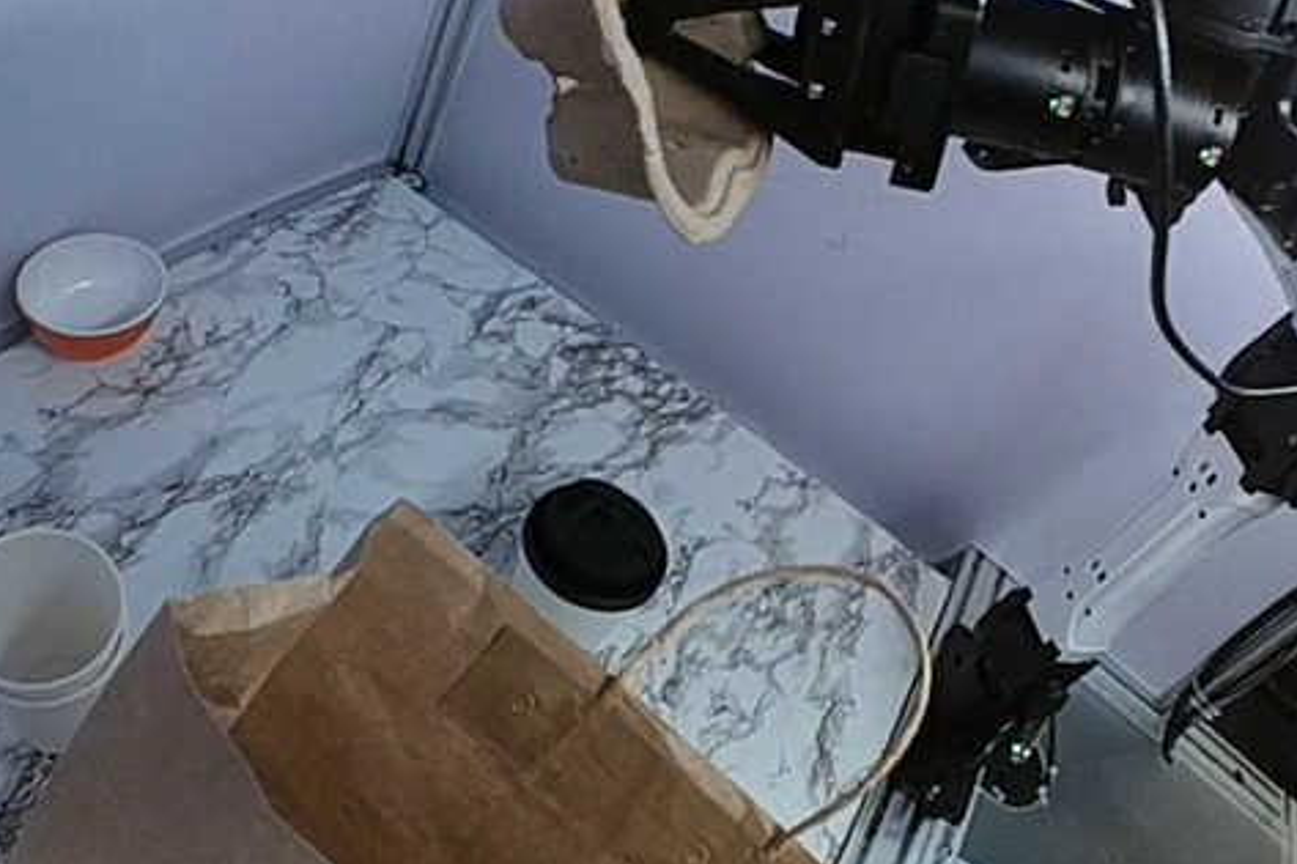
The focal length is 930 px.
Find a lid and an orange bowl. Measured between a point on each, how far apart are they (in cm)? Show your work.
Lid: pixel (593, 541), depth ≈ 53.3 cm
Orange bowl: pixel (91, 289), depth ≈ 60.9 cm
Difference across the image ≈ 43.9 cm
Depth difference = 60.9 - 53.3 = 7.6 cm
Distance = sqrt(difference across the image^2 + depth difference^2) = sqrt(43.9^2 + 7.6^2) = 44.6 cm
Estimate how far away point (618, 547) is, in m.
0.540
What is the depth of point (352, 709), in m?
0.287
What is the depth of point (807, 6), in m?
0.244
